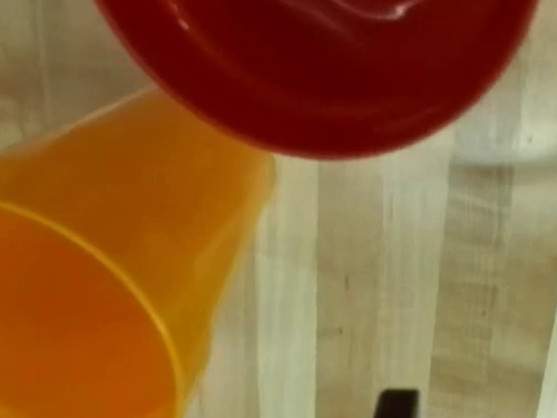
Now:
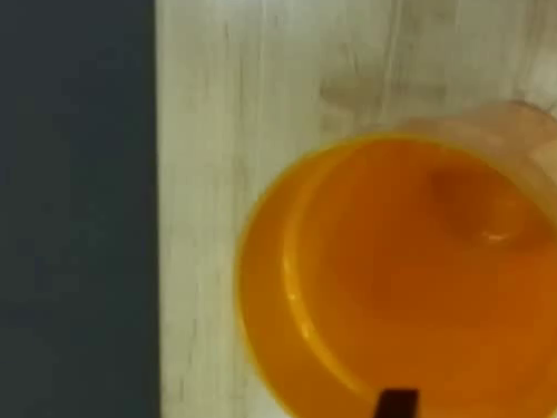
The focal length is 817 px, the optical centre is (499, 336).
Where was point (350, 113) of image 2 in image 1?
[12, 100]
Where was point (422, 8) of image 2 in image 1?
out of view
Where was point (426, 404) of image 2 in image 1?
out of view
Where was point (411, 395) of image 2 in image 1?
on the gripper
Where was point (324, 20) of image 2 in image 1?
out of view
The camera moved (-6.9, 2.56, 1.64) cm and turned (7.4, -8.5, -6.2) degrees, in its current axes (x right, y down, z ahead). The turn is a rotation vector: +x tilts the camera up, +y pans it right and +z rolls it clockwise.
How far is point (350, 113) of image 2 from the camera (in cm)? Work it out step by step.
Match in image 1: (12, 100)
Lens distortion: small
Corrected for the turn = (12, 100) rotated by (-7.4, 8.5, 6.2) degrees = (195, 183)
Shift in x = 195 - 350 = -155 px
Pixels from centre = 195 - 499 = -304 px
Depth = (focal length * move right - pixels from centre * move ahead) / shift = (817 * (-6.9) - (-304) * 1.64) / (-155) = (-5637.3 - (-498.56)) / (-155) = -5138.74 / (-155) = 33.2 cm
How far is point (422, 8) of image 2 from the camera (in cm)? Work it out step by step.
Match in image 1: out of view, so can't triangulate
Estimated depth ~ 30.9 cm
